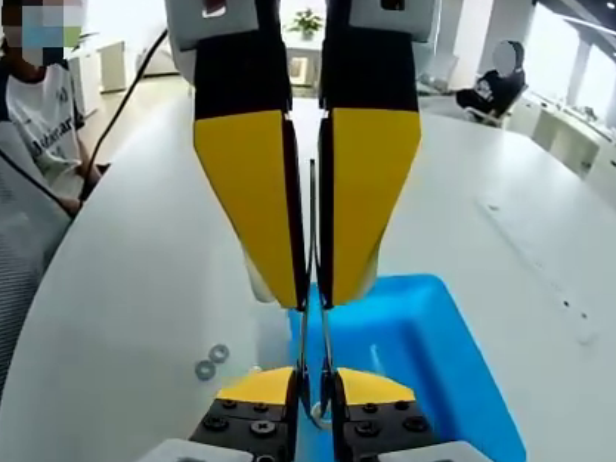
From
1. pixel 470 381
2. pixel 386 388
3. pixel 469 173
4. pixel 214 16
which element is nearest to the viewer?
pixel 214 16

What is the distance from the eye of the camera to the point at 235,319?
243 mm

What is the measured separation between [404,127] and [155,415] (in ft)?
0.725

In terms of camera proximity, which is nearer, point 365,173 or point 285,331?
point 365,173

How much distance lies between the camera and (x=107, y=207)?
0.335 m

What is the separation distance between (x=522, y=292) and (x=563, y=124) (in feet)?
10.297

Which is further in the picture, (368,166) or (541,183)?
(541,183)

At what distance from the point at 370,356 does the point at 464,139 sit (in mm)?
674

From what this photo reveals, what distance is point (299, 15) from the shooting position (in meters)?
2.637

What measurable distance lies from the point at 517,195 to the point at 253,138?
1.940 feet

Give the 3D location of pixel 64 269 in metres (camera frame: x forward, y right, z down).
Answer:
(0.249, -0.251, 0.039)

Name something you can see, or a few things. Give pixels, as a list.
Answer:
- tweezers (313, 344)

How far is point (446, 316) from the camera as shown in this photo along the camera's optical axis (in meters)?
0.213

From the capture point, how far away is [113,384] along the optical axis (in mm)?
177

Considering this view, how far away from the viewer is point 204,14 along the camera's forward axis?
0.207 ft

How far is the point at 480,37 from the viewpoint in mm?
2942

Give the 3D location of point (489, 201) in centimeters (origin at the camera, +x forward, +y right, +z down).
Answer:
(45.5, 30.0, -4.9)

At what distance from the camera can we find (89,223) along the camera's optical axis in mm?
308
